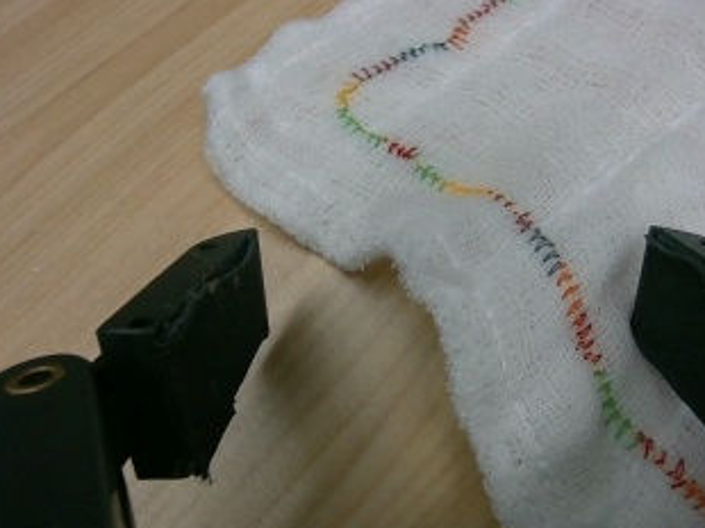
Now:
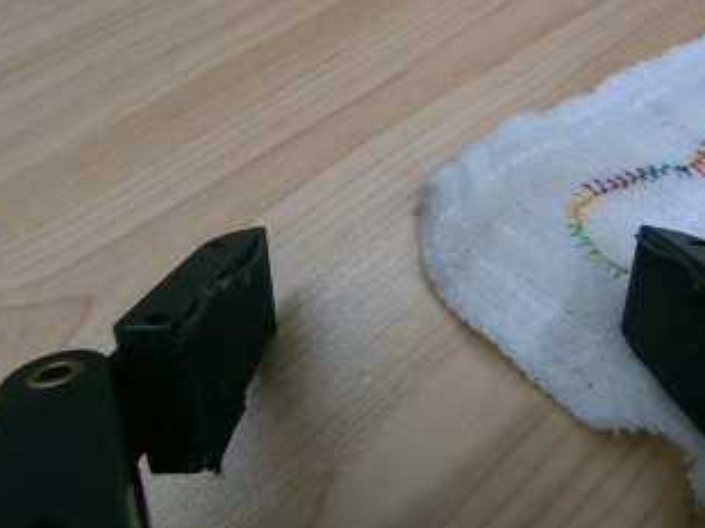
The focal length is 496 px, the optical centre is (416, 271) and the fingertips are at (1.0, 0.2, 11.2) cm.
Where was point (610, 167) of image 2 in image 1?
[375, 54]
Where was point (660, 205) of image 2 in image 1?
[418, 80]
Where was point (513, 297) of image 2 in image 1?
[281, 176]
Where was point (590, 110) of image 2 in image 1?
[360, 9]
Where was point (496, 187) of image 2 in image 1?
[272, 88]
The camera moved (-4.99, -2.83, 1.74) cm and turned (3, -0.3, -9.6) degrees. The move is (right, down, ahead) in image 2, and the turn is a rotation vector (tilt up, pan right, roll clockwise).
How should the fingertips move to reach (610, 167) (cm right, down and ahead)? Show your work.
Same point in image 1: (375, 54)
Lens distortion: small
Corrected for the turn = (375, 54) rotated by (-3, 0.3, 9.6) degrees = (412, 81)
Parallax in x = 412 - 610 = -198 px
Pixels from centre = 412 - 416 = -4 px
Depth = (focal length * move right - pixels from centre * move ahead) / parallax = (496 * (-4.99) - (-4) * 1.74) / (-198) = (-2475.04 - (-6.96)) / (-198) = -2468.08 / (-198) = 12.5 cm
Right of the camera = (x - centre x) * depth / focal length = (610 - 416) * 12.5 / 496 = 4.9 cm
Down from the camera = (y - centre y) * depth / focal length = (167 - 271) * 12.5 / 496 = -2.6 cm
Offset = (right, down, depth) - fingertips = (4.9, -2.6, 12.5) - (1.0, 0.2, 11.2) = (3.9, -2.8, 1.3) cm
Between the fingers? no
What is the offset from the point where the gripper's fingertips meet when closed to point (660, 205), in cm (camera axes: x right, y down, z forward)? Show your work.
Same point in image 1: (418, 80)
Lens distortion: small
Corrected for the turn = (418, 80) rotated by (-3, 0.3, 9.6) degrees = (450, 112)
Parallax in x = 450 - 660 = -210 px
Pixels from centre = 450 - 416 = 34 px
Depth = (focal length * move right - pixels from centre * move ahead) / parallax = (496 * (-4.99) - 34 * 1.74) / (-210) = (-2475.04 - 59.16) / (-210) = -2534.2 / (-210) = 12.1 cm
Right of the camera = (x - centre x) * depth / focal length = (660 - 416) * 12.1 / 496 = 6.0 cm
Down from the camera = (y - centre y) * depth / focal length = (205 - 271) * 12.1 / 496 = -1.6 cm
Offset = (right, down, depth) - fingertips = (6.0, -1.6, 12.1) - (1.0, 0.2, 11.2) = (5.0, -1.8, 0.9) cm
Between the fingers? no
